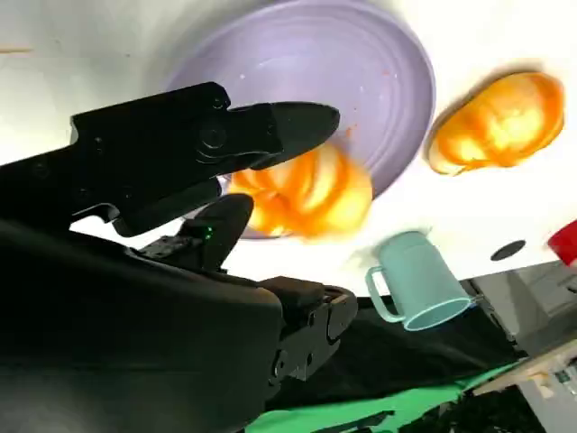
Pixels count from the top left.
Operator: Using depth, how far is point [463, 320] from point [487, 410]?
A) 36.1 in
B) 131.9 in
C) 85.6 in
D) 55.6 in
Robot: B
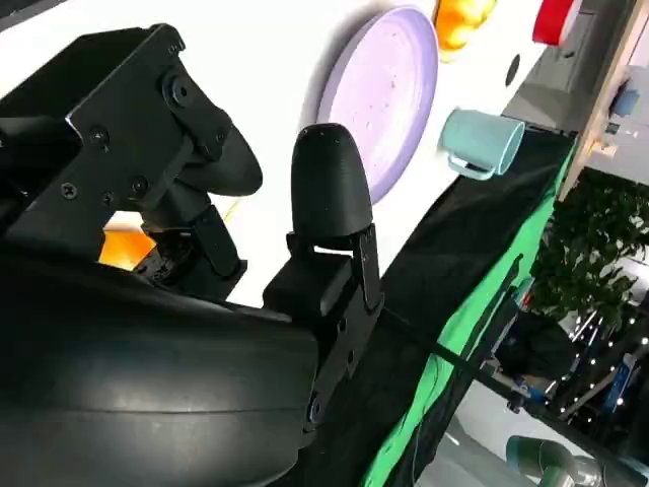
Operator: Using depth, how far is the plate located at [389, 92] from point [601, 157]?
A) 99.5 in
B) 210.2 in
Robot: A
